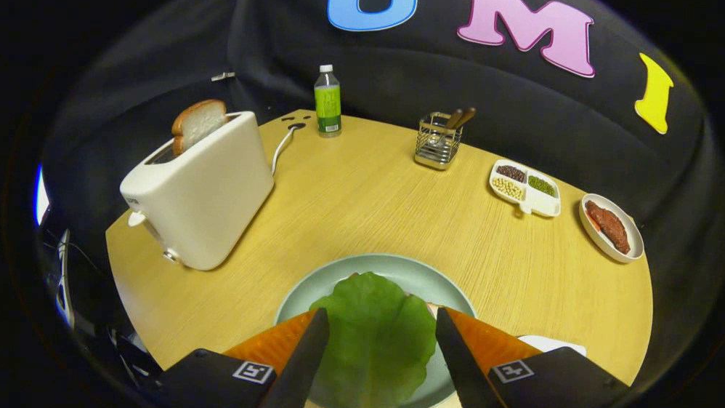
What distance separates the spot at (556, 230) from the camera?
315 millimeters

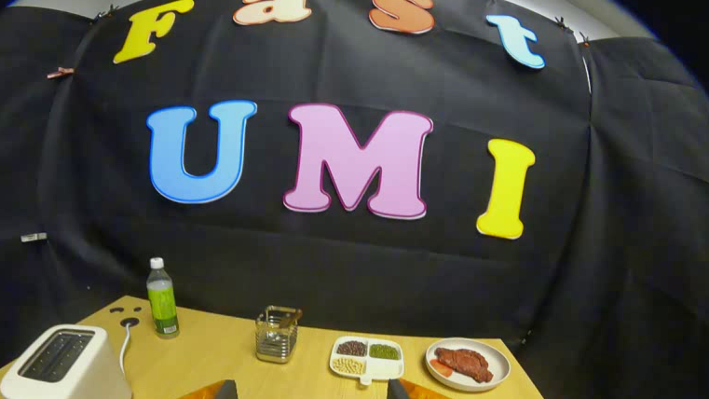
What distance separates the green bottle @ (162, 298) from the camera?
537 millimeters

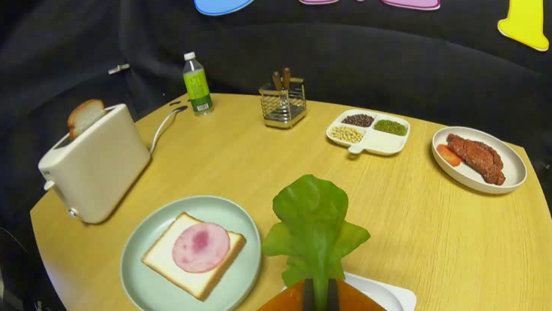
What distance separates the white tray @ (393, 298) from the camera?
199 millimeters

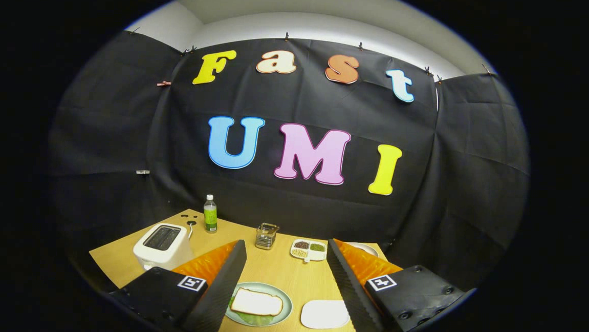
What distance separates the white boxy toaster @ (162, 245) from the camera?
287 millimeters

